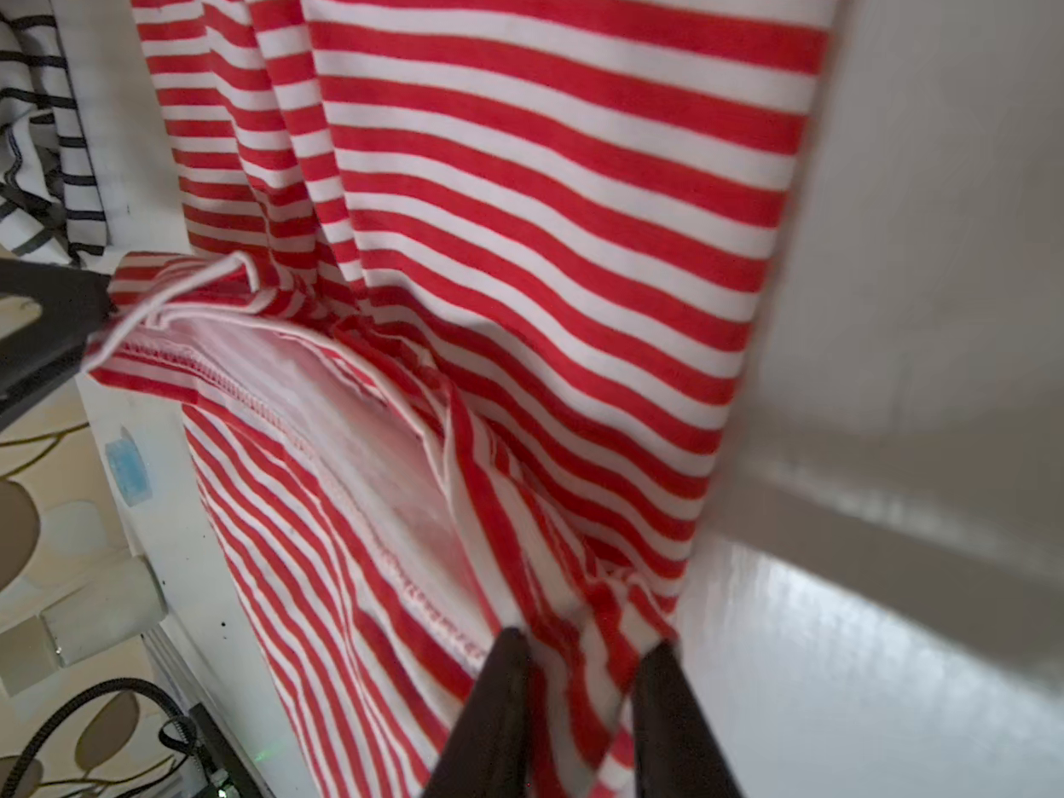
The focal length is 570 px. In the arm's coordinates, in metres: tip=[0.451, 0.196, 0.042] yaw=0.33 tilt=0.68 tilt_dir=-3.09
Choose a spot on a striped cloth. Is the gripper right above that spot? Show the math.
Striped cloth: at (488, 108)
Spot straight below the gripper: (643, 577)
Gap right in the image ≈ -0.030 m
Gap up in the image ≈ 0.082 m
Image right, in the arm's axes = (cos(yaw), sin(yaw)) = (cos(0.33), sin(0.33)) = (0.946, 0.324)
Image up, in the arm's axes = (-sin(yaw), cos(yaw)) = (-0.324, 0.946)
Move = gap right · image right + gap up · image up = -0.030 · (0.946, 0.324) + 0.082 · (-0.324, 0.946) = (-0.055, 0.068) m
New position = tip + move = (0.451, 0.196) + (-0.055, 0.068) = (0.396, 0.264) m
Length of the move = √((-0.055)² + 0.068²) = 0.087 m
Lined up (within 0.02 m)? 0.087 ≥ 0.02, so no
